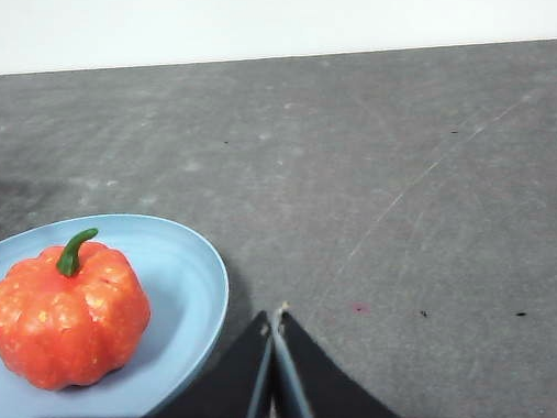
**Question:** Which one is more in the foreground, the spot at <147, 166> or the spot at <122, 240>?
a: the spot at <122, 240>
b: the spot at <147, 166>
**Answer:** a: the spot at <122, 240>

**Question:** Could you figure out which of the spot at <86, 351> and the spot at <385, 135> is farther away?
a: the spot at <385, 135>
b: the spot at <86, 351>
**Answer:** a: the spot at <385, 135>

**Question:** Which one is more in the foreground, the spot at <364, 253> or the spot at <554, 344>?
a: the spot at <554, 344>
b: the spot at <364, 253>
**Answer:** a: the spot at <554, 344>

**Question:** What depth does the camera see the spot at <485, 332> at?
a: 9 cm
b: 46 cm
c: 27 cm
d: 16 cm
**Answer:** c: 27 cm

